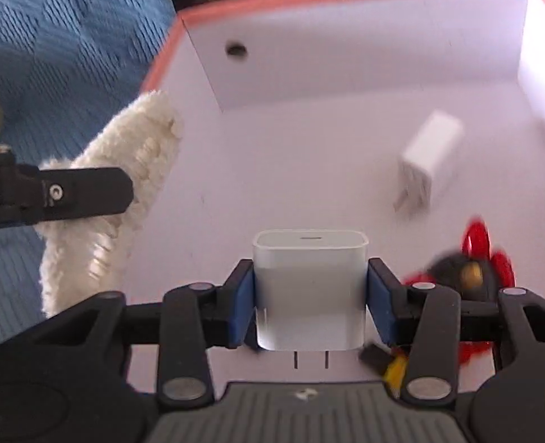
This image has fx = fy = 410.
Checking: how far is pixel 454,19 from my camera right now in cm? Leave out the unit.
28.0
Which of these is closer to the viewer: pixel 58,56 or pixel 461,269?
pixel 461,269
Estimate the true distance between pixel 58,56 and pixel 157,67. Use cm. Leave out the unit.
22.7
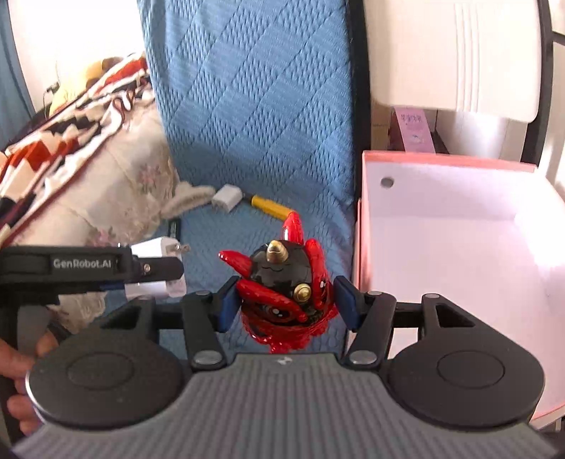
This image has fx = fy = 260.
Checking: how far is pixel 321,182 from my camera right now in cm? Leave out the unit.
43.0
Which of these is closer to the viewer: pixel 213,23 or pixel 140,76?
pixel 213,23
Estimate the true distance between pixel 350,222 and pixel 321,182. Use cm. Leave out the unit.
8.5
